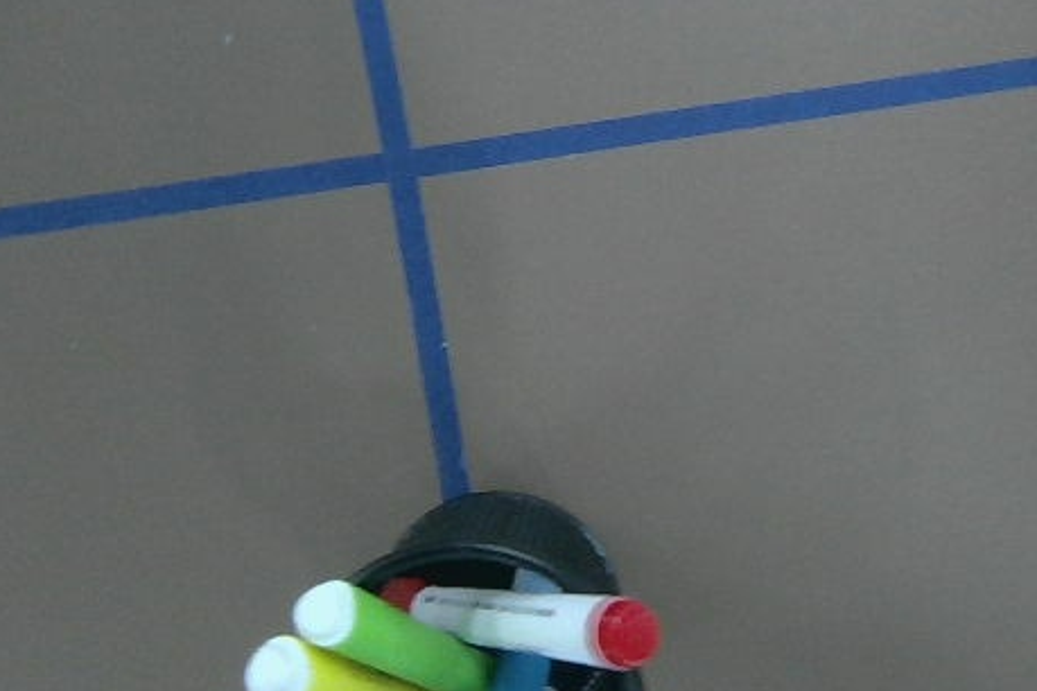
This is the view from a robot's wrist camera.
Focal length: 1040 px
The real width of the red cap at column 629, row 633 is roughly 14 millimetres.
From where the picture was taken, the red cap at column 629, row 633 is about 228 millimetres away.
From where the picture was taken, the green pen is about 239 millimetres away.
